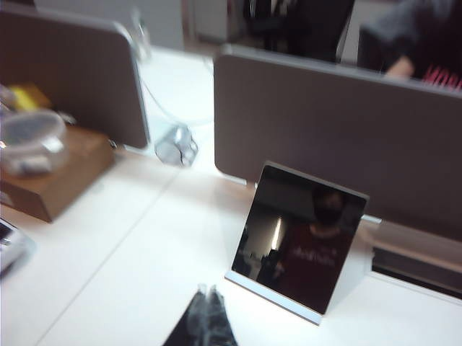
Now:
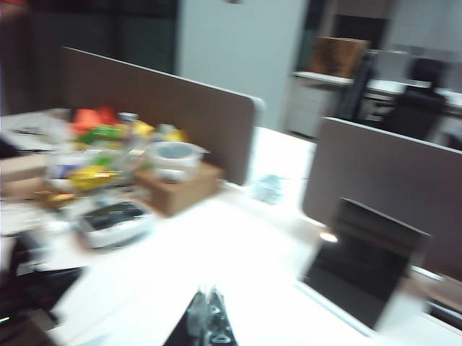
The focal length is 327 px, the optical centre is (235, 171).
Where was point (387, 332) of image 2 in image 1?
[334, 311]
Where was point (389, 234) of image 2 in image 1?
[325, 201]
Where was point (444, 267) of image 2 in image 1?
[383, 209]
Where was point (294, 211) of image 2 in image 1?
[214, 171]
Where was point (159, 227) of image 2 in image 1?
[39, 242]
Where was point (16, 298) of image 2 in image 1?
out of view
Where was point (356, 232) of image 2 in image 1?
[288, 203]
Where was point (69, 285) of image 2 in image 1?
out of view
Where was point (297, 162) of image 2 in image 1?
[207, 97]
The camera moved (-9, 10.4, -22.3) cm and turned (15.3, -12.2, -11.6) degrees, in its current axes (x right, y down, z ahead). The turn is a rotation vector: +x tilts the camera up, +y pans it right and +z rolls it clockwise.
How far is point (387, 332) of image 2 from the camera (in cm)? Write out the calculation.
Same point in image 1: (334, 311)
Lens distortion: small
Without the rotation = (334, 311) rotated by (-15.3, 12.2, 11.6) degrees = (394, 484)
Parallax in y = 484 - 332 = 152 px
Pixels from centre = 484 - 171 = 313 px
Depth = (focal length * move down - pixels from centre * move ahead) / parallax = (327 * 10.4 - 313 * (-22.3)) / 152 = (3400.8 - (-6979.9)) / 152 = 10380.7 / 152 = 68.3 cm
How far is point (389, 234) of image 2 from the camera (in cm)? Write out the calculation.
Same point in image 1: (325, 201)
Lens distortion: small
Without the rotation = (325, 201) rotated by (-15.3, 12.2, 11.6) degrees = (397, 329)
Parallax in y = 329 - 234 = 95 px
Pixels from centre = 329 - 171 = 158 px
Depth = (focal length * move down - pixels from centre * move ahead) / parallax = (327 * 10.4 - 158 * (-22.3)) / 95 = (3400.8 - (-3523.4)) / 95 = 6924.2 / 95 = 72.9 cm
